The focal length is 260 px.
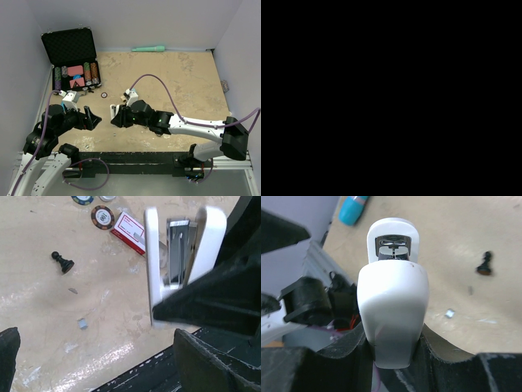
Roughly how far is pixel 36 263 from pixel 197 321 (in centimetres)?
23.6

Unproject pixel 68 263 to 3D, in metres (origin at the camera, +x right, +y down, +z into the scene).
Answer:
(-0.086, -0.042, 0.353)

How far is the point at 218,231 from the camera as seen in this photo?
0.188m

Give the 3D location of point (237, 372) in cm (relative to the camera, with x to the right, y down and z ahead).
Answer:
(3.4, 2.5, 8.8)

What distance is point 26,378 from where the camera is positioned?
32.0 cm

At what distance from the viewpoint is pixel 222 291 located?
0.193 metres

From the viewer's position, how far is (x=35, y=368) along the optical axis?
32.7 centimetres

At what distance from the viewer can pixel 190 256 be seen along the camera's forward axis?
205mm

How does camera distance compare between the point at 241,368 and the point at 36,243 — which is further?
the point at 36,243

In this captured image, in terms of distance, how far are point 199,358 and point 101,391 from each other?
288mm

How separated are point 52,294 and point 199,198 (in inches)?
14.41

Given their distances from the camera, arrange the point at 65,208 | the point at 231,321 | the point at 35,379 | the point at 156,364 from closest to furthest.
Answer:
the point at 231,321 < the point at 35,379 < the point at 65,208 < the point at 156,364

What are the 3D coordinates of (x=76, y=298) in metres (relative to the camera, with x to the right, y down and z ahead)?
(-0.077, 0.006, 0.370)

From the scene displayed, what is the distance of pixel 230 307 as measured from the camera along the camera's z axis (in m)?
0.199

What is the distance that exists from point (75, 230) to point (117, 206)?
0.091 metres

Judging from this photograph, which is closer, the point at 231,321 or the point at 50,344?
the point at 231,321

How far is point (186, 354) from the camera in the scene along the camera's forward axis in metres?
0.127

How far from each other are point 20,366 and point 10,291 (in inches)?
3.76

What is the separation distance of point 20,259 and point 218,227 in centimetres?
25.6

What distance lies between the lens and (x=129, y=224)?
1.374 ft

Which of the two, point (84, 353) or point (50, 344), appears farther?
point (84, 353)

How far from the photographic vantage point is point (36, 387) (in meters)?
0.324

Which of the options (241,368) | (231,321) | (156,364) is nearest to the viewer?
(241,368)
